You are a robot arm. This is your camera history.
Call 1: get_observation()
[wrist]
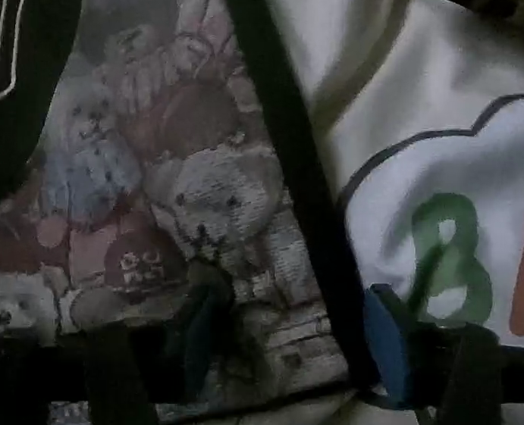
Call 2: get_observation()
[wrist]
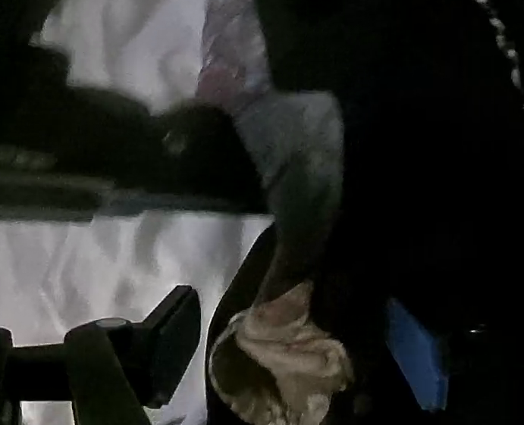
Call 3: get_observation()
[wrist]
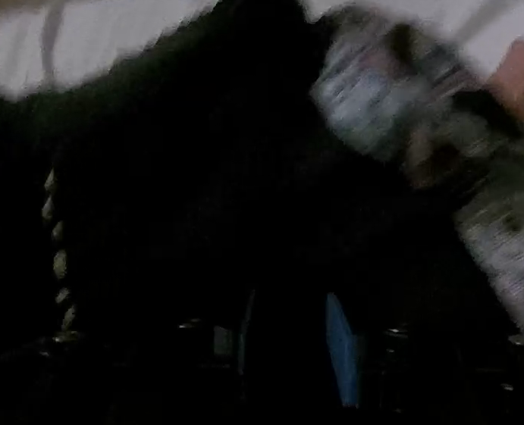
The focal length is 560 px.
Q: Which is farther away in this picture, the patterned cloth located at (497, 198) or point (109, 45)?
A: point (109, 45)
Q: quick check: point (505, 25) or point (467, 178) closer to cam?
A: point (467, 178)
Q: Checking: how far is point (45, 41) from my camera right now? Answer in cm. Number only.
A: 31.7
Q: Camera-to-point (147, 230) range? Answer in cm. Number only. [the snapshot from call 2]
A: 31.6
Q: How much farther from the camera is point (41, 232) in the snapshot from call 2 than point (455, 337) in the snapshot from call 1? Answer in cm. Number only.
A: 25.6
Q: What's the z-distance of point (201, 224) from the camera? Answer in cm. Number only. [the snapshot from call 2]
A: 30.5
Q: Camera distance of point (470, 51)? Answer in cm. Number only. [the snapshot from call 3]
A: 22.6
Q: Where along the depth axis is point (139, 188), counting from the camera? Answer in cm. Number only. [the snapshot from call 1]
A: 18.4
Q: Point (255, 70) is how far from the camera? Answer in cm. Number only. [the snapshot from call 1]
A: 18.6
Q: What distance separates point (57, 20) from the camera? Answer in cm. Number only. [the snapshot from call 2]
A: 44.7
